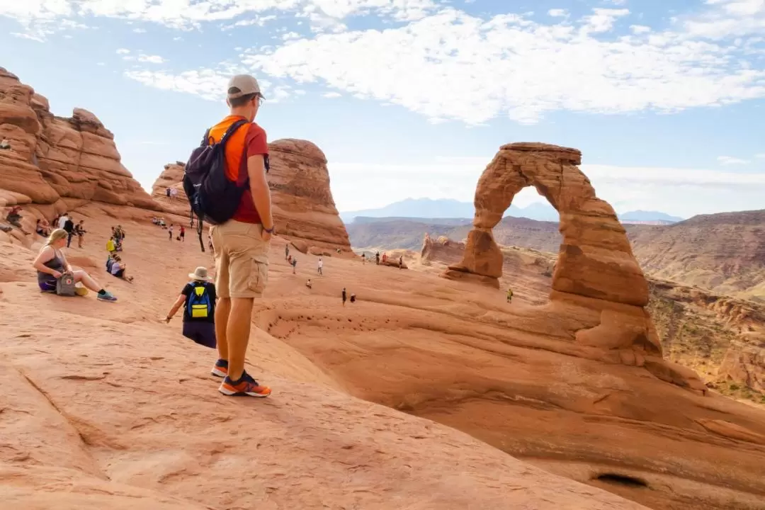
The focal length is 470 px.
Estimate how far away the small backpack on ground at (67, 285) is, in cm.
662.9
